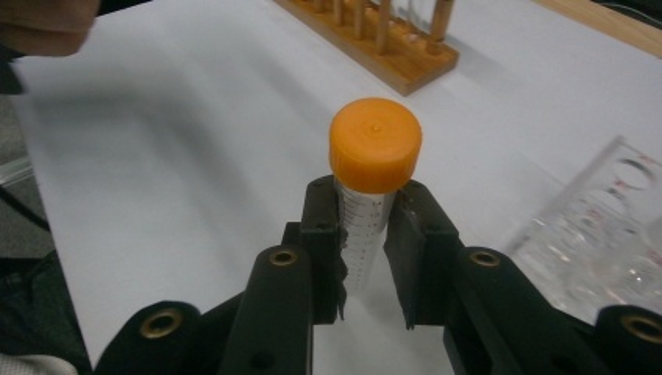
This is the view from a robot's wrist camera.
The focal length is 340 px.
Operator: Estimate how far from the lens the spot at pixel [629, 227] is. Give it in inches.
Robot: 5.6 inches
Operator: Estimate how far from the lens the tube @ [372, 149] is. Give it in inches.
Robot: 2.3 inches
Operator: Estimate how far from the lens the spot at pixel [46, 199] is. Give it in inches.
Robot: 9.3 inches
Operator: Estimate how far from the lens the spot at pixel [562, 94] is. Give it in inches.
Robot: 11.5 inches
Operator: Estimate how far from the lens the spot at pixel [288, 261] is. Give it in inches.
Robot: 2.8 inches
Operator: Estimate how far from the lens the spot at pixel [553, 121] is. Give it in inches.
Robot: 10.7 inches
